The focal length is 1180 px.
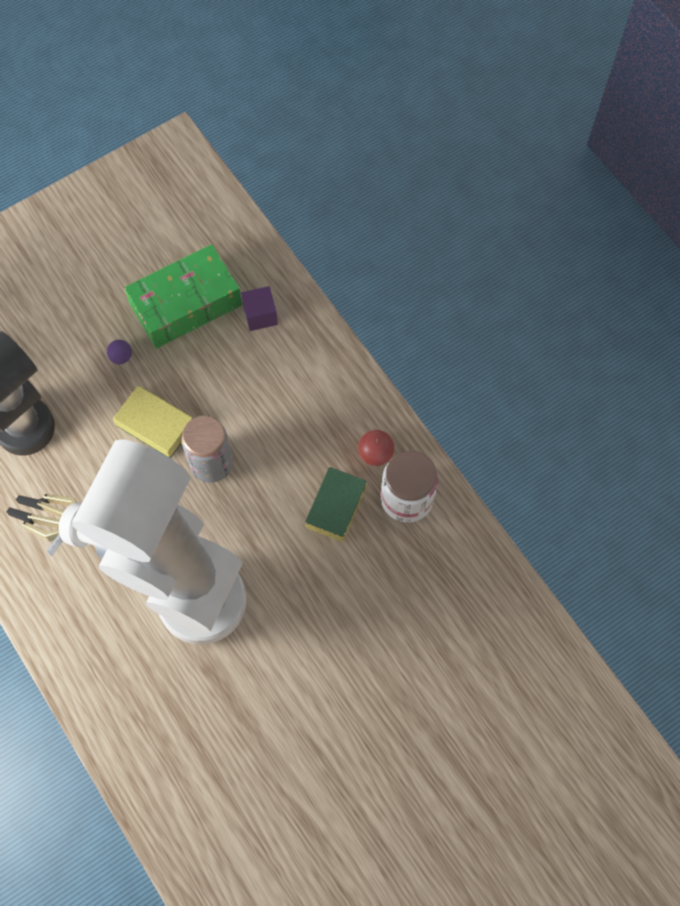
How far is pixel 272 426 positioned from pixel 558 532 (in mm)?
1016

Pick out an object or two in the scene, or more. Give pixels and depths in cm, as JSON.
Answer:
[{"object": "ball", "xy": [119, 351], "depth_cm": 198.9}]

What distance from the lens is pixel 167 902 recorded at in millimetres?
1717

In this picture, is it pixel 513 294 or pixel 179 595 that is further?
pixel 513 294

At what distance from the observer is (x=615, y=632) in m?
2.67

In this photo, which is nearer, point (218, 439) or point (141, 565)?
point (141, 565)

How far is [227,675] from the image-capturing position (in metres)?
1.83

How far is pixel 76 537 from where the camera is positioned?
1704mm

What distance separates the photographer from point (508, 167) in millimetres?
3114

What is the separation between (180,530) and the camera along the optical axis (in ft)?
5.05

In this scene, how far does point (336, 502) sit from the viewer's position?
1901 millimetres

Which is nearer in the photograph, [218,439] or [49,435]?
[218,439]

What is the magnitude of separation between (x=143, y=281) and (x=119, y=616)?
22.39 inches

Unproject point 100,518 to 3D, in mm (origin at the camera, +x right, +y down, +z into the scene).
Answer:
(-284, 77, 1403)

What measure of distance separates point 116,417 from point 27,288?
314 millimetres

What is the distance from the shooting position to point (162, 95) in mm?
3195

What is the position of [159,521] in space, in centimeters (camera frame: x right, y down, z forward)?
(-21.9, 8.3, 143.5)

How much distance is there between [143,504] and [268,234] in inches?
33.11
